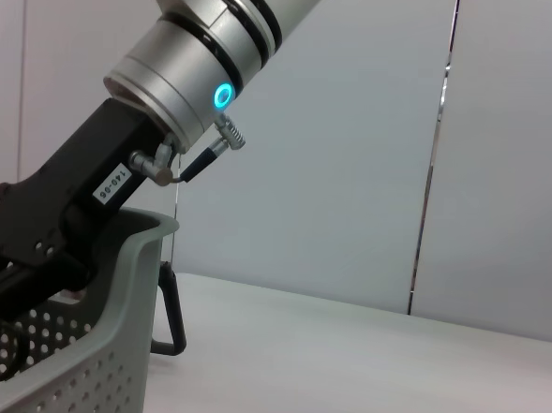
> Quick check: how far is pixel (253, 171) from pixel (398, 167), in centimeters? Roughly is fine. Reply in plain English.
A string stretched from pixel (253, 171) to pixel (398, 167) would measure 22 centimetres.
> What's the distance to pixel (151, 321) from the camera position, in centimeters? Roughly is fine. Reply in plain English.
The distance from the camera to pixel (151, 321) comes out to 30 centimetres.
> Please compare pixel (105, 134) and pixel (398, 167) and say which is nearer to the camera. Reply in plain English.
Of pixel (105, 134) and pixel (398, 167), the one in front from the camera's view is pixel (105, 134).
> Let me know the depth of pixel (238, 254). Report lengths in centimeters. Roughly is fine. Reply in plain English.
From the viewpoint of this photo, pixel (238, 254) is 92 centimetres away.
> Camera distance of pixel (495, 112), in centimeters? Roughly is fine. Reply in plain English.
Seen from the camera, pixel (495, 112) lies at a depth of 81 centimetres.
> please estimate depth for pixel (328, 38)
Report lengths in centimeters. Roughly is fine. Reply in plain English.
The camera sees pixel (328, 38) at a depth of 84 centimetres.
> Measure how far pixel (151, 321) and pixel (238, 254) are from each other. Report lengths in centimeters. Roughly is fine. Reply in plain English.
The segment joining pixel (151, 321) and pixel (238, 254) has a length of 62 centimetres.
